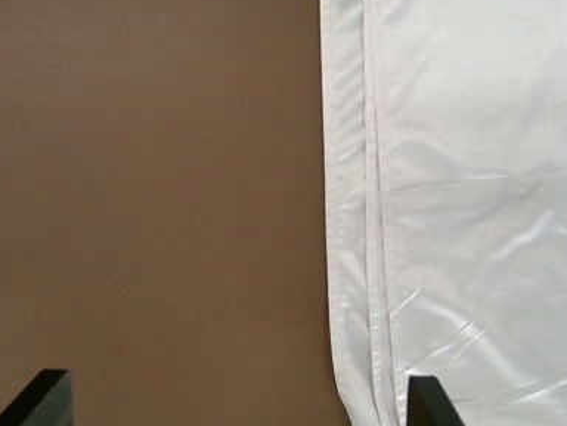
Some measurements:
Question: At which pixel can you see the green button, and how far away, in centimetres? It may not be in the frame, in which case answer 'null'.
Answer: null

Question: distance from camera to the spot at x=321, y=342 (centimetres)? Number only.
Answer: 63.3

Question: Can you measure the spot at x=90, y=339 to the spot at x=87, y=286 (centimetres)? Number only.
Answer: 6.3

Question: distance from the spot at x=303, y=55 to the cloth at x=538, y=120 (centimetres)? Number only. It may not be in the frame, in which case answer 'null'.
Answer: 24.2

